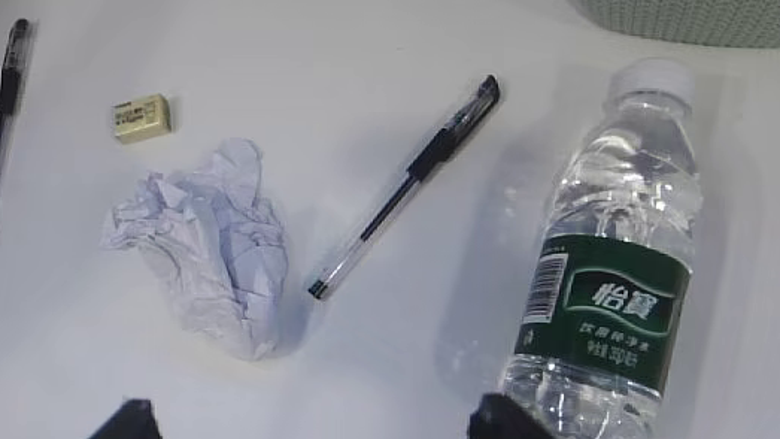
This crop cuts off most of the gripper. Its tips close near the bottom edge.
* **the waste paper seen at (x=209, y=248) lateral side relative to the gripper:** left
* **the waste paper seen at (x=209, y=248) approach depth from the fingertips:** 8.7 inches
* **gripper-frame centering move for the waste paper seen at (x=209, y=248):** left 1.7 inches / down 2.5 inches
